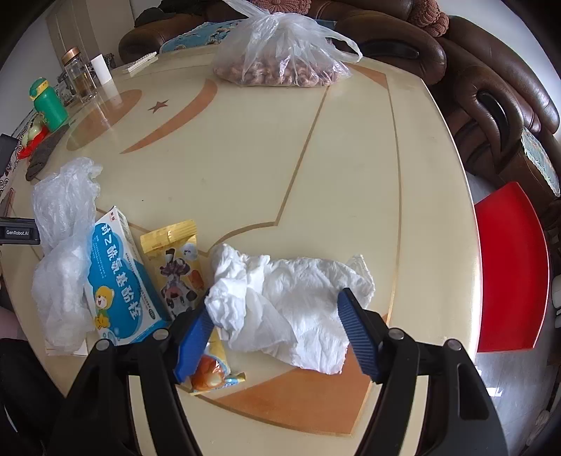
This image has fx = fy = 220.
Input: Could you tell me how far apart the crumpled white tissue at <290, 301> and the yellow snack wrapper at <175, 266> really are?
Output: 0.071 m
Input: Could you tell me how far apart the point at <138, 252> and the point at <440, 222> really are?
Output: 0.279 m
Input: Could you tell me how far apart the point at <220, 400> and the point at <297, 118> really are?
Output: 0.283 m
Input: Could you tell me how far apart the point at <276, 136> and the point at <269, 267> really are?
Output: 0.149 m
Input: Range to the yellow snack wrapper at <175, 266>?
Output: 0.118 m
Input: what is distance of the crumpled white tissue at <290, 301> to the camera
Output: 0.115 m
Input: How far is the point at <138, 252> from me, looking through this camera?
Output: 0.156 m
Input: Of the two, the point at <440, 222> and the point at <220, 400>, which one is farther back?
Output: the point at <440, 222>
